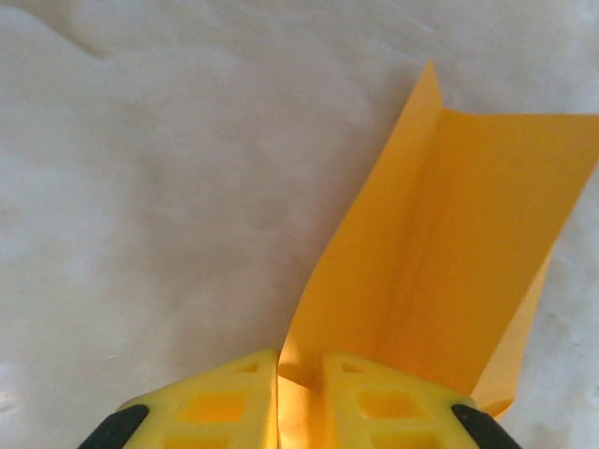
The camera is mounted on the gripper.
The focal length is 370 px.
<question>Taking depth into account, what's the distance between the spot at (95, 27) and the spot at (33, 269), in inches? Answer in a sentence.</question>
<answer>The straight-line distance between the spot at (95, 27) and the spot at (33, 269) is 2.3 inches.</answer>
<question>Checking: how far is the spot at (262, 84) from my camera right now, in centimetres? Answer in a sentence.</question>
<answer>From where the picture was taken, the spot at (262, 84) is about 10.1 centimetres away.</answer>
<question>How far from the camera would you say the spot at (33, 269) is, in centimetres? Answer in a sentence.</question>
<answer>Along the camera's viewing axis, the spot at (33, 269) is 8.3 centimetres out.</answer>
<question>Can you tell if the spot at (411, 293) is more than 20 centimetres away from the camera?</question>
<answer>No</answer>
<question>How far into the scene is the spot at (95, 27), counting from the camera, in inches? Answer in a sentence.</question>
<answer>In this image, the depth of the spot at (95, 27) is roughly 3.3 inches.</answer>
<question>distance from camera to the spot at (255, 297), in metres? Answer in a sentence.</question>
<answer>Looking through the camera, the spot at (255, 297) is about 0.104 metres away.</answer>
